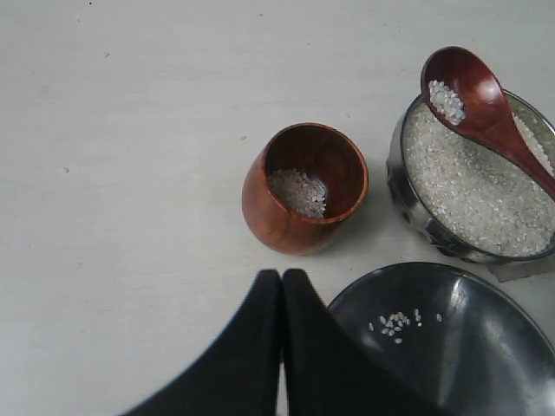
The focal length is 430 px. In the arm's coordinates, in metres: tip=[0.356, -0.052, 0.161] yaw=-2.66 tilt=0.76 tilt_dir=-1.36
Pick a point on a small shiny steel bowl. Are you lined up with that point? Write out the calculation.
Small shiny steel bowl: pixel (408, 201)
Going straight down, the gripper lands at: (211, 331)
Error right in the picture ~ 0.119 m
Error up in the picture ~ 0.080 m
Picture right, in the arm's axes = (cos(yaw), sin(yaw)) = (cos(-2.66), sin(-2.66)) = (-0.886, -0.463)
Picture up, in the arm's axes = (-sin(yaw), cos(yaw)) = (0.463, -0.886)
Move = error right * picture right + error up * picture up = 0.119 * (-0.886, -0.463) + 0.080 * (0.463, -0.886) = (-0.068, -0.126) m
Goal = tip + move = (0.356, -0.052) + (-0.068, -0.126) = (0.288, -0.178) m
Length of the move = sqrt((-0.068)**2 + (-0.126)**2) = 0.143 m
Lined up (within 0.02 m)? 0.143 >= 0.02, so no
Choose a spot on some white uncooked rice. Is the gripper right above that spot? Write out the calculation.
White uncooked rice: pixel (488, 203)
Going straight down, the gripper lands at: (211, 331)
Error right in the picture ~ 0.175 m
Error up in the picture ~ 0.081 m
Picture right, in the arm's axes = (cos(yaw), sin(yaw)) = (cos(-2.66), sin(-2.66)) = (-0.886, -0.463)
Picture up, in the arm's axes = (-sin(yaw), cos(yaw)) = (0.463, -0.886)
Move = error right * picture right + error up * picture up = 0.175 * (-0.886, -0.463) + 0.081 * (0.463, -0.886) = (-0.118, -0.153) m
Goal = tip + move = (0.356, -0.052) + (-0.118, -0.153) = (0.238, -0.205) m
Length of the move = sqrt((-0.118)**2 + (-0.153)**2) = 0.193 m
Lined up (within 0.02 m)? 0.193 >= 0.02, so no
